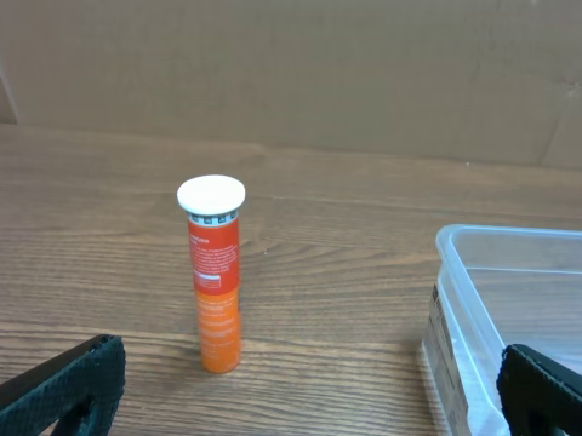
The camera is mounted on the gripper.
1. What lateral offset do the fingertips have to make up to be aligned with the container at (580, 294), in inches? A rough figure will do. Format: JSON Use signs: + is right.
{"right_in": 8}
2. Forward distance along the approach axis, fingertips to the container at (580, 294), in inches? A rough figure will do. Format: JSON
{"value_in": 7}
